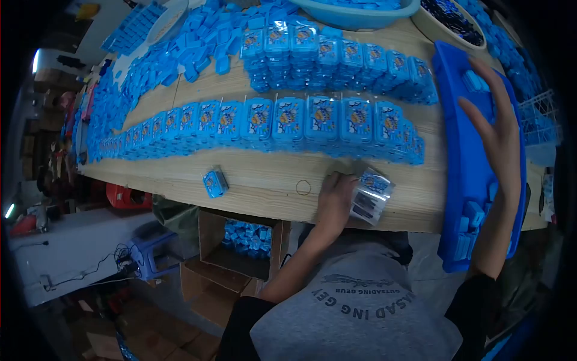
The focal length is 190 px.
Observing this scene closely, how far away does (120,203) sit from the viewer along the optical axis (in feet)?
3.533

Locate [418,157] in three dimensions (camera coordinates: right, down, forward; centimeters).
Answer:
(26.1, -6.0, 30.1)

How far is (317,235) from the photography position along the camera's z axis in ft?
1.009

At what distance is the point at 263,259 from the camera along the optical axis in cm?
107.9

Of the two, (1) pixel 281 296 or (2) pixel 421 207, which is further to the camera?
(2) pixel 421 207

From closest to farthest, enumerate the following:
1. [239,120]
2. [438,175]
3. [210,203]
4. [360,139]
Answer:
[360,139] → [239,120] → [438,175] → [210,203]

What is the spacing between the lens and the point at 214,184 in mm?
403

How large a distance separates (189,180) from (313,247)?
0.390 m

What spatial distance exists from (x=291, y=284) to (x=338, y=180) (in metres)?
0.206

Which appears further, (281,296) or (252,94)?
(252,94)

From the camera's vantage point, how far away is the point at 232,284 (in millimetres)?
889

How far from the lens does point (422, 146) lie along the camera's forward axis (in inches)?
11.70

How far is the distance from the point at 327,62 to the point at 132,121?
82.5 cm

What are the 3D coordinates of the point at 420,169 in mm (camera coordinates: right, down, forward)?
(307, -41, 348)

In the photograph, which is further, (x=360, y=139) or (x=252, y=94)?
(x=252, y=94)

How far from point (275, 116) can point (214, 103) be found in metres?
0.104

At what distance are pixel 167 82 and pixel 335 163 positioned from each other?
64.8 centimetres

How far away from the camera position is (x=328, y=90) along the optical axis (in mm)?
362

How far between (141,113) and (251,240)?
91.4 cm

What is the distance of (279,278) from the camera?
0.312 m

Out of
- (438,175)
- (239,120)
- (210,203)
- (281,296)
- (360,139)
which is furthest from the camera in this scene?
(210,203)

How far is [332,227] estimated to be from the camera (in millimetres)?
297

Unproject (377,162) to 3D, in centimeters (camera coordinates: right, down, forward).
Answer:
(19.2, -5.3, 36.4)
